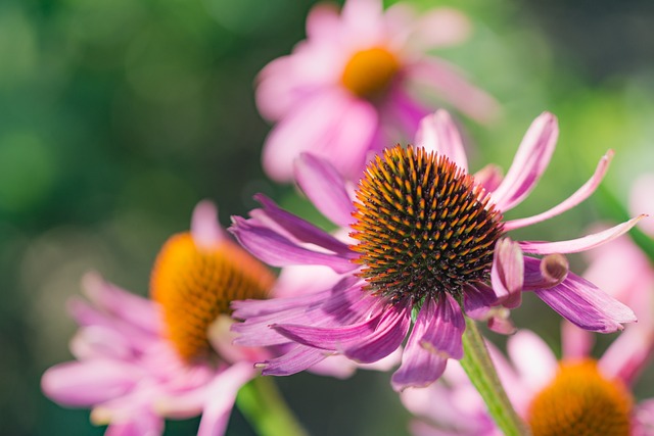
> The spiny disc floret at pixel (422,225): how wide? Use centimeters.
3.2 cm.
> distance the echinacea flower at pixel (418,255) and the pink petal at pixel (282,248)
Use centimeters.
2.7 cm.
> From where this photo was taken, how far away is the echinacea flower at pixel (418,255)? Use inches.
10.1 in.
